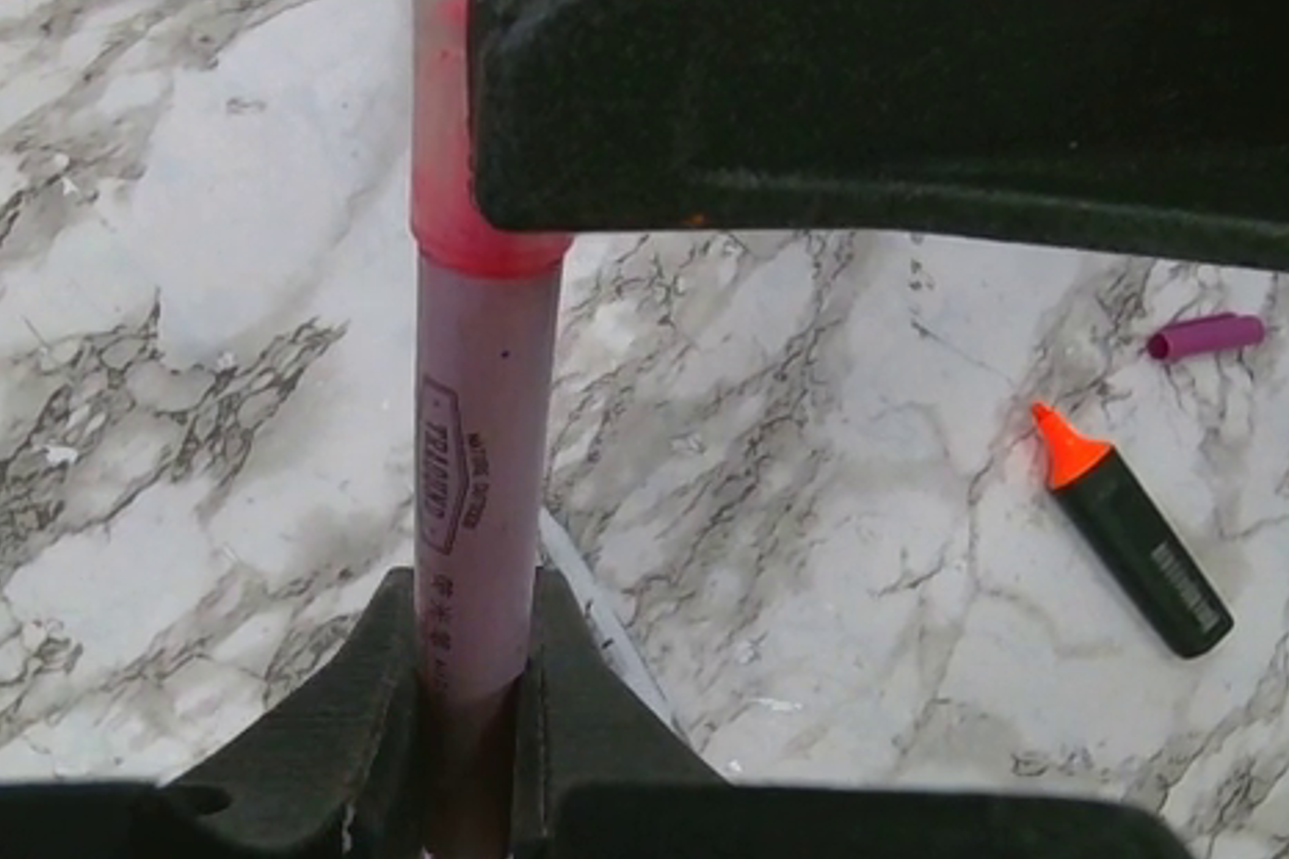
The maximum extent of the black marker is roughly 10 centimeters.
